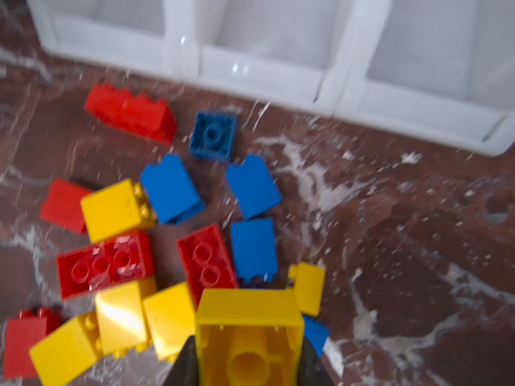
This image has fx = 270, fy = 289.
> If you stood facing the lens, would the blue brick @ column 252, row 233 be on your right compared to the yellow brick @ column 117, row 211?
No.
> Does the right half of the photo contain less or more of the yellow brick @ column 117, row 211 than the left half?
Less.
> If you stood where the camera is, facing the same way, which way, right or left, would you turn your head to look straight at the blue lego @ column 176, row 202?
Left.
